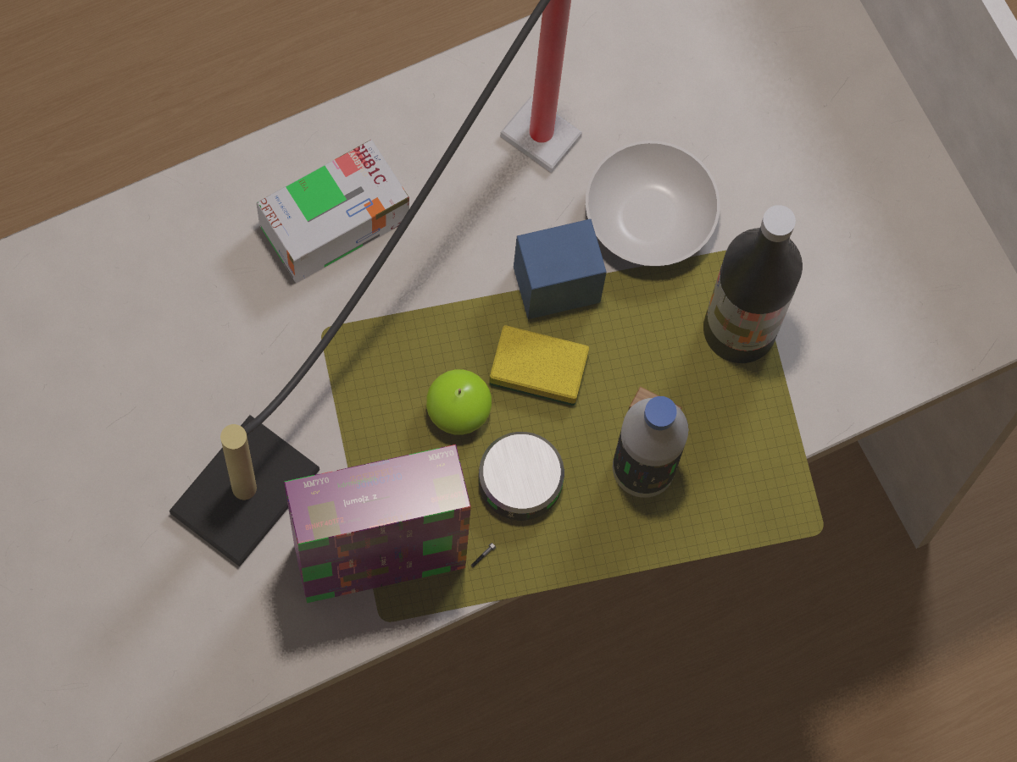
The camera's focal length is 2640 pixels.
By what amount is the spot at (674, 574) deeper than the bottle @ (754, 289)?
0.95 metres.
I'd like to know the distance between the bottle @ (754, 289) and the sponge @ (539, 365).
0.26 metres.
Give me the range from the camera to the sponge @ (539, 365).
2.67 metres.
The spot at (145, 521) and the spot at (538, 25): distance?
0.68 metres.
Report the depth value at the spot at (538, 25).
2.82 metres.
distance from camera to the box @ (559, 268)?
2.63 metres.
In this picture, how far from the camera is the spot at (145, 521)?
2.63 metres.
